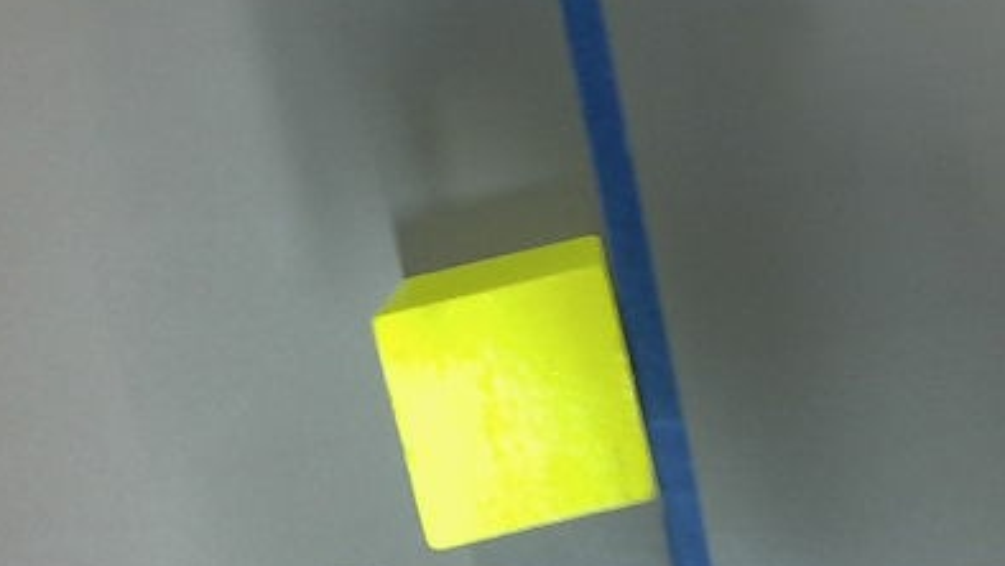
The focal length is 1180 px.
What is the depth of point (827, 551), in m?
0.303
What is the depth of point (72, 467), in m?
0.290
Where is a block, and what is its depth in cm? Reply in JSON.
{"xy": [511, 393], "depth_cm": 24.6}
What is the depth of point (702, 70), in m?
0.293
